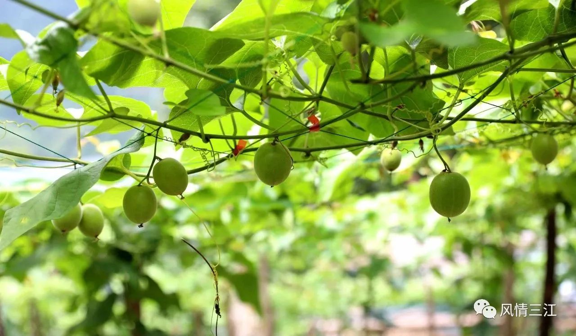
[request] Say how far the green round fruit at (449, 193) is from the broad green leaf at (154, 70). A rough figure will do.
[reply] roughly 415 millimeters
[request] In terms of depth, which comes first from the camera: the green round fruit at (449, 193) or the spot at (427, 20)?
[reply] The spot at (427, 20) is in front.
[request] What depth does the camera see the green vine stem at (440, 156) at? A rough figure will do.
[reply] Roughly 1075 millimeters from the viewpoint.
